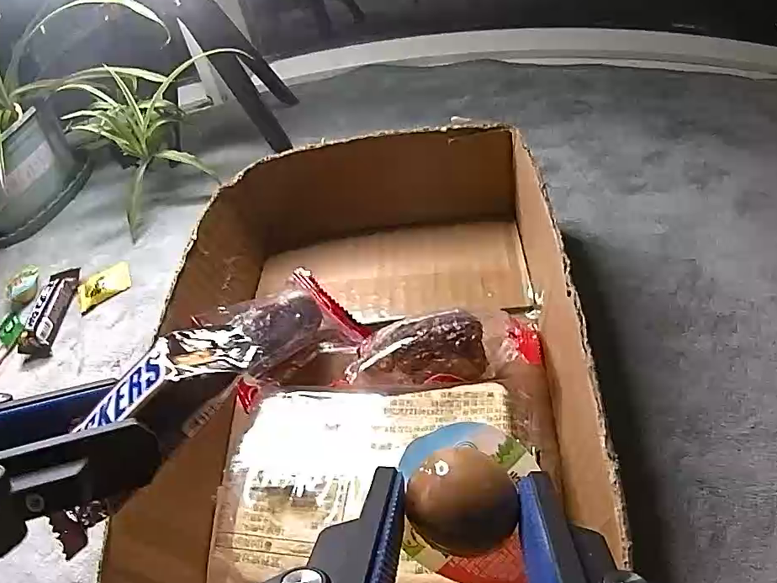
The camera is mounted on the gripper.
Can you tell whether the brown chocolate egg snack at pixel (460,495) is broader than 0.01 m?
yep
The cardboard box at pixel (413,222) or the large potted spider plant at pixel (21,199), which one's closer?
The cardboard box sits closer.
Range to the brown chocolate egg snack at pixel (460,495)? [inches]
Around 4.5 in.
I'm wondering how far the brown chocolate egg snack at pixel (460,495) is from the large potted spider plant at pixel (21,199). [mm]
Approximately 554 mm.
